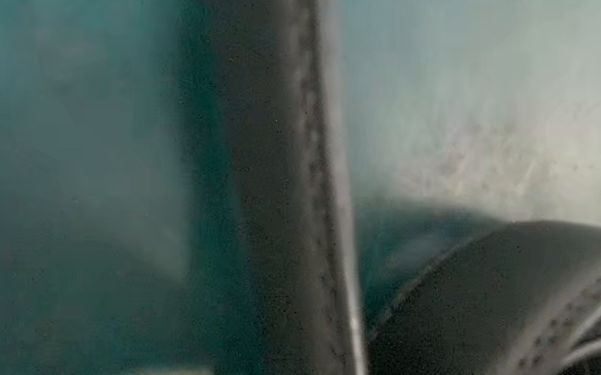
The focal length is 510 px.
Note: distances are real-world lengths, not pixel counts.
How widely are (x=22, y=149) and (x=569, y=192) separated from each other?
12.2 cm

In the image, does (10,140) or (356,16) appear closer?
(10,140)

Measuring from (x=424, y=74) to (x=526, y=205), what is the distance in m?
0.04

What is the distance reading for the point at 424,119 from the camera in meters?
0.10

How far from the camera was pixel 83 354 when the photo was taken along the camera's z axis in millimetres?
74

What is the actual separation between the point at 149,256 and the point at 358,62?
1.83 inches

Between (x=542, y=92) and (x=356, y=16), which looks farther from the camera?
(x=542, y=92)

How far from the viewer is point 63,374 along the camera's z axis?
2.87 inches

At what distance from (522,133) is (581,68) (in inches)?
1.00

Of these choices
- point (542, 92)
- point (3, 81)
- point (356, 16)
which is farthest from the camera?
point (542, 92)

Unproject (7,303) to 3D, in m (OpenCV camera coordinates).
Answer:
(-0.038, 0.015, 0.069)

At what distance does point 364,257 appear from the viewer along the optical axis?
0.10 metres

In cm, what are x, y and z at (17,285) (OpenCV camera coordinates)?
(-3.7, 1.3, 6.9)

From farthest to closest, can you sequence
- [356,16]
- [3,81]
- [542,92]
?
[542,92]
[356,16]
[3,81]

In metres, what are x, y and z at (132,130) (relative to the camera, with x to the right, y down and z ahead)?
(-0.023, -0.007, 0.075)

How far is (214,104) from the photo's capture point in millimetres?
80

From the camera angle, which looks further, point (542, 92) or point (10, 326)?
point (542, 92)

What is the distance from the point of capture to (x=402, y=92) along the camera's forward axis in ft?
0.32

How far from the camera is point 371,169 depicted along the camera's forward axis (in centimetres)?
9.5

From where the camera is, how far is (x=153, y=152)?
76 millimetres

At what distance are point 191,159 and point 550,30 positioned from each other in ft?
0.29

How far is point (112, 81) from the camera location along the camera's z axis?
7.3cm
